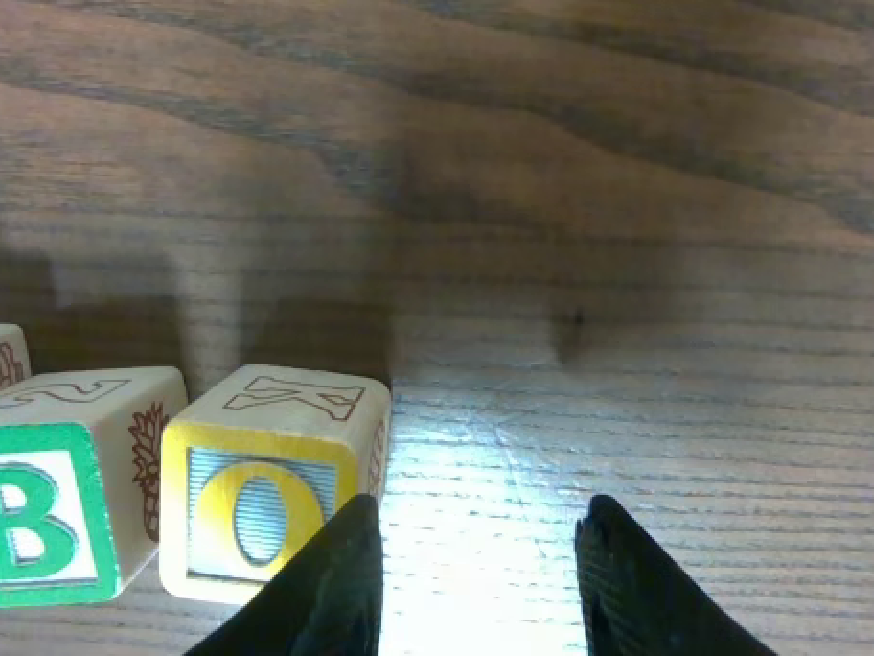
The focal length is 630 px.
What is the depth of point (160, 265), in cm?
11.7
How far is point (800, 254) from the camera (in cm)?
11.6
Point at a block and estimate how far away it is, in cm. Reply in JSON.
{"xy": [33, 465], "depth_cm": 9.3}
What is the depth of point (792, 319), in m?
0.118
